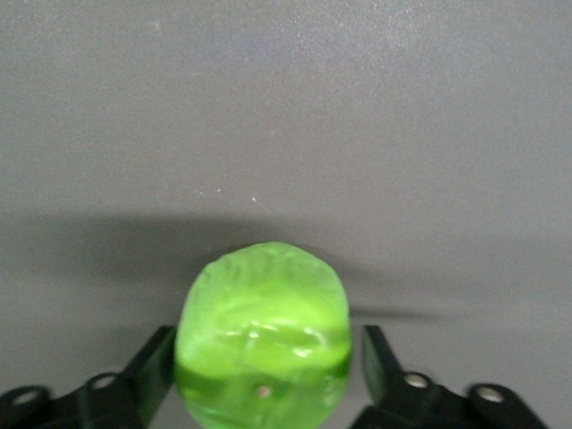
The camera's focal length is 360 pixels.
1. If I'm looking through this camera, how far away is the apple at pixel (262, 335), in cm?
Approximately 12.4 cm.
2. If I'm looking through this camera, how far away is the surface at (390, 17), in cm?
Approximately 15.6 cm.
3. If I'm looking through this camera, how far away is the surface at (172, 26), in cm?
Approximately 15.2 cm.
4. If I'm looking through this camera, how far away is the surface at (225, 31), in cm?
Approximately 15.3 cm.
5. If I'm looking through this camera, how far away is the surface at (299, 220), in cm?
Approximately 17.4 cm.
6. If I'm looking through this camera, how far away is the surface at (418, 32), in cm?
Approximately 15.8 cm.
